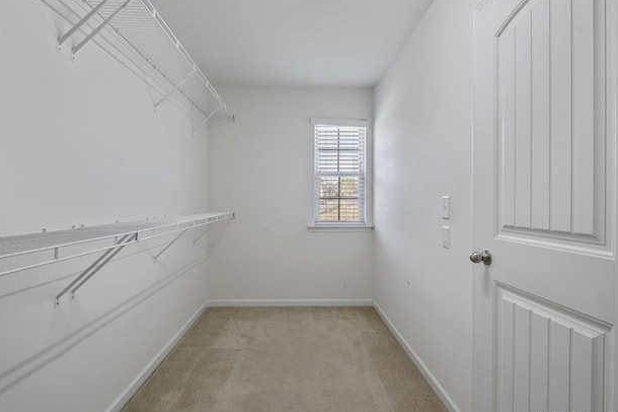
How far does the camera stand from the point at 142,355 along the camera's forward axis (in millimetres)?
1933

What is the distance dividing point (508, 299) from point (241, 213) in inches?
107

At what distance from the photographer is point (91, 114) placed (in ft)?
4.59

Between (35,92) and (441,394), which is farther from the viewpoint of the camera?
(441,394)

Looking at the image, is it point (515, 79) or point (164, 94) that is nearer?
point (515, 79)

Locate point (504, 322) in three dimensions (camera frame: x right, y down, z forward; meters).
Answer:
(0.78, 0.46, 1.19)

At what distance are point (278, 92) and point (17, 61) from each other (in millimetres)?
2542

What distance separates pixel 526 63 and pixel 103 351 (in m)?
2.27

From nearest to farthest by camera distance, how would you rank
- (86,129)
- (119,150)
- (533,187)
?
(533,187) < (86,129) < (119,150)

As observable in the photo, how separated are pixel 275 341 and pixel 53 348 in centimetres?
165

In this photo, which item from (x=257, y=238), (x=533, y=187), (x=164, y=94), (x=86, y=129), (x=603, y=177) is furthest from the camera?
(x=257, y=238)

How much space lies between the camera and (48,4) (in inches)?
45.6

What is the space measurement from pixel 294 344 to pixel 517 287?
1.86 meters

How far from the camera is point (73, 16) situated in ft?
4.26

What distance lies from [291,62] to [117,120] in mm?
1672

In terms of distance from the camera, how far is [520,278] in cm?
109

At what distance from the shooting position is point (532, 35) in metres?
1.02

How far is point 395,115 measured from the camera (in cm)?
265

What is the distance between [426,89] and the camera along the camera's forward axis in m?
2.02

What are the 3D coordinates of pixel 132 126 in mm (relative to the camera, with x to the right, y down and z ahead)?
(-1057, -476, 1758)

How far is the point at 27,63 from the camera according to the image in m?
1.08

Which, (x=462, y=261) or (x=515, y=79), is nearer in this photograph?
(x=515, y=79)

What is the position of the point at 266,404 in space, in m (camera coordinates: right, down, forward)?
(-0.25, 1.18, 1.77)
